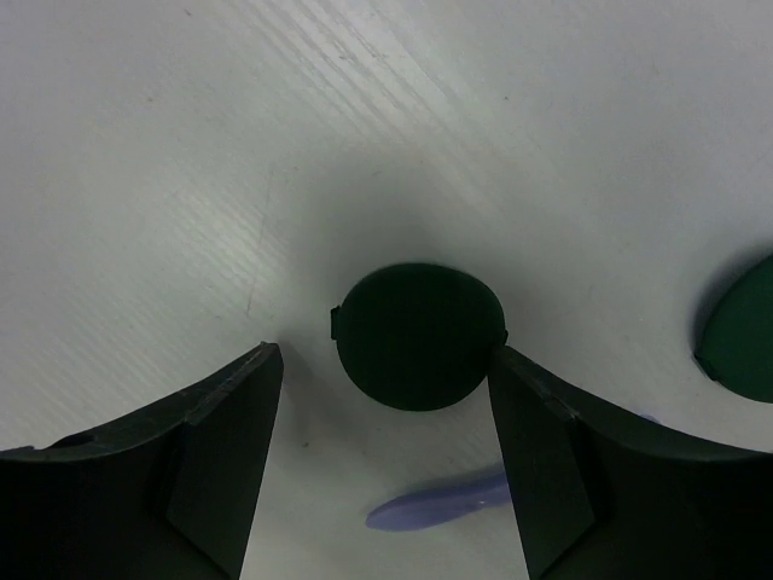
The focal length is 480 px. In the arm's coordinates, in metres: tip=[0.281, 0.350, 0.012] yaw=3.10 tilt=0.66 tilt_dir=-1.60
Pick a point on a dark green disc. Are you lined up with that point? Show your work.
Dark green disc: pixel (744, 328)
Spot straight below the gripper: (382, 354)
Offset right in the picture ~ 0.110 m
Offset up in the picture ~ 0.009 m
Picture right, in the arm's axes = (cos(yaw), sin(yaw)) = (cos(3.10), sin(3.10)) = (-0.999, 0.042)
Picture up, in the arm's axes = (-sin(yaw), cos(yaw)) = (-0.042, -0.999)
Move = offset right * picture right + offset up * picture up = 0.110 * (-0.999, 0.042) + 0.009 * (-0.042, -0.999) = (-0.110, -0.004) m
Goal = tip + move = (0.281, 0.350) + (-0.110, -0.004) = (0.171, 0.346) m
Distance to move = sqrt((-0.110)**2 + (-0.004)**2) = 0.110 m
Lined up (within 0.02 m)? 0.110 >= 0.02, so no
